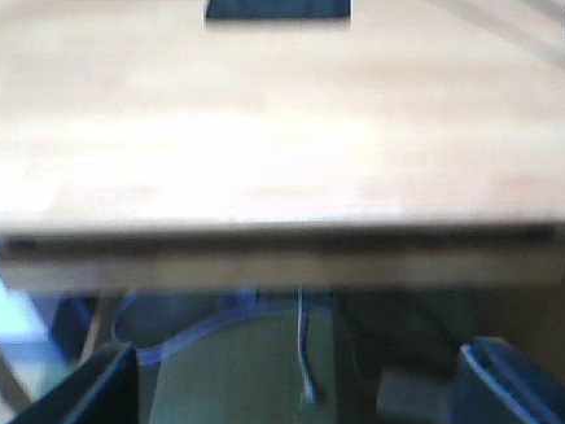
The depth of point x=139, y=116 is 641 millimeters.
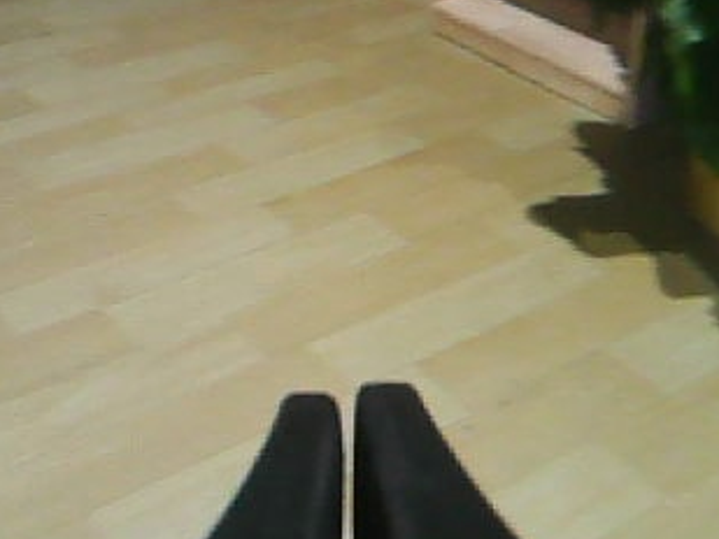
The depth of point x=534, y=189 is 2052 millimeters.
